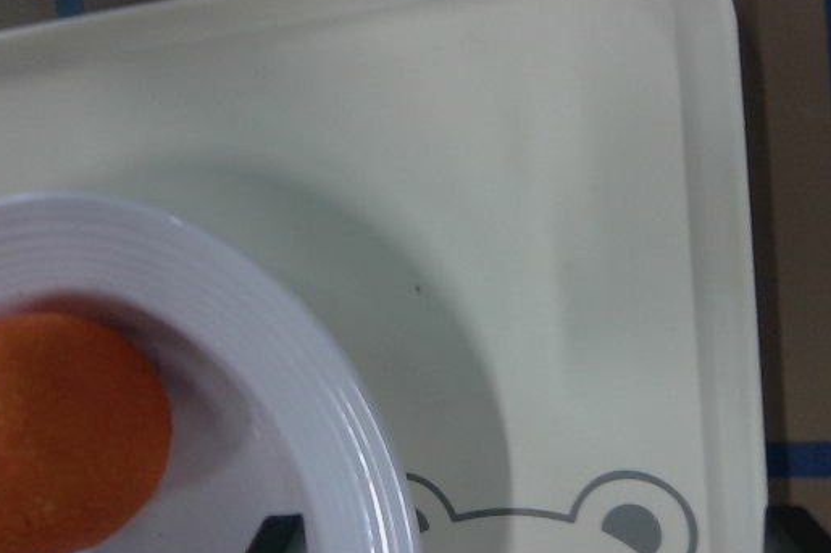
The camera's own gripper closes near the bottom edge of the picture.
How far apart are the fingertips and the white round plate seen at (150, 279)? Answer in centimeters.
12.9 cm
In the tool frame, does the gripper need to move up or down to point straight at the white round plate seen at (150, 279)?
up
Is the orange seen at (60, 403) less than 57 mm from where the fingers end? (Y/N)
N
